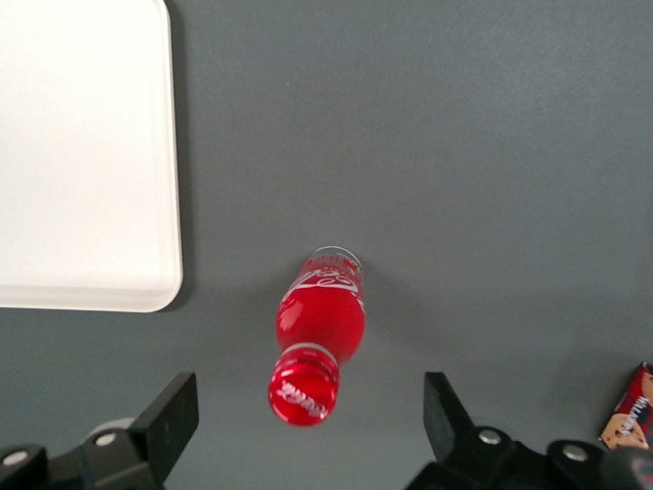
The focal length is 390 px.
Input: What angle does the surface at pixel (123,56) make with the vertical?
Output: 90°.
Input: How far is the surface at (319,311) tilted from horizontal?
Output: 70°.
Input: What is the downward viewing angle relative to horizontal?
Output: 80°.
